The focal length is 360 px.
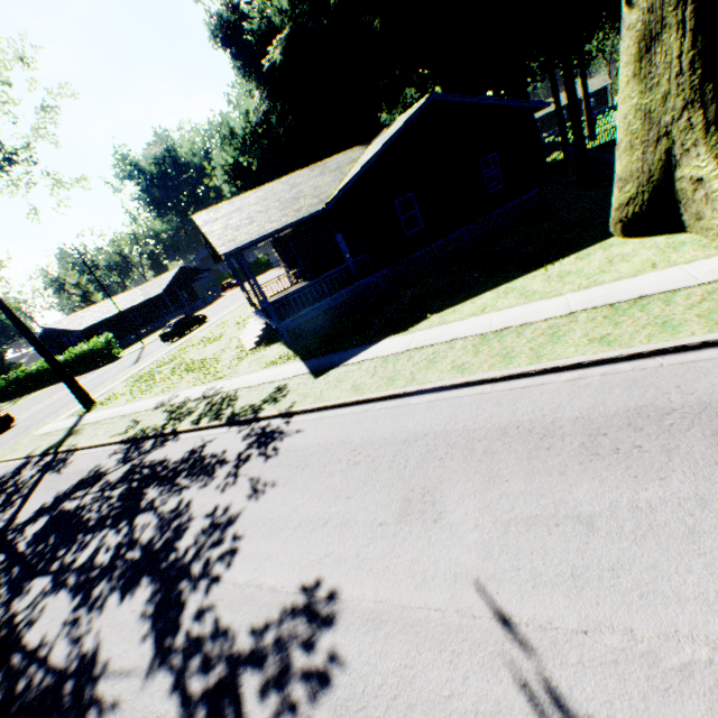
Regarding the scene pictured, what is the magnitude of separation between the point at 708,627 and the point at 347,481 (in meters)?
4.58

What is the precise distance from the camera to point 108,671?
16.2 ft

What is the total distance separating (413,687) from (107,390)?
27.1 metres

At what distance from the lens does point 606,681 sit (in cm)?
291

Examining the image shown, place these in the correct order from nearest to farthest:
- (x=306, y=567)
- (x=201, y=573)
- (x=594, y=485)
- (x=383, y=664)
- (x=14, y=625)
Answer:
(x=383, y=664), (x=594, y=485), (x=306, y=567), (x=201, y=573), (x=14, y=625)

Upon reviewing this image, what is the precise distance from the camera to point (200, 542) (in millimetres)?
6523

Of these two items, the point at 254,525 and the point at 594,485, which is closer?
the point at 594,485

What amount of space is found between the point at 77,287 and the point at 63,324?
1448 inches

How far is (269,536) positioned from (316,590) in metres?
1.53

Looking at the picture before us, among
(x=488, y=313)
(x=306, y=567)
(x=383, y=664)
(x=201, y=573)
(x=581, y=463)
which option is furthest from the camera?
(x=488, y=313)

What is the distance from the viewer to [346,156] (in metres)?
18.7

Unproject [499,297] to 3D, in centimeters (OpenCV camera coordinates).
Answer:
(424, -184, 1080)

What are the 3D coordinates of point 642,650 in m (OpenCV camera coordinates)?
(2.35, 2.42, 2.98)

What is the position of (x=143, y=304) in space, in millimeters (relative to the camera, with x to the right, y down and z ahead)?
(-32522, -8194, 54062)

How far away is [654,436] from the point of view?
15.3 feet

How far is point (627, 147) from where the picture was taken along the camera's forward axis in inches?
387

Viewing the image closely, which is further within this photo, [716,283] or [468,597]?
[716,283]

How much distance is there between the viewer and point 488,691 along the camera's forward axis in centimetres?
315

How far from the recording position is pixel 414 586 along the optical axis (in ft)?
13.9

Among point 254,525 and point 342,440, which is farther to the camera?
point 342,440

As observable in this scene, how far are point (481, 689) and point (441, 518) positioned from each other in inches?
73.3

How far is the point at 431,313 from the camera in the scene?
473 inches

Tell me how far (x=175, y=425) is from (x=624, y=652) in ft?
41.5
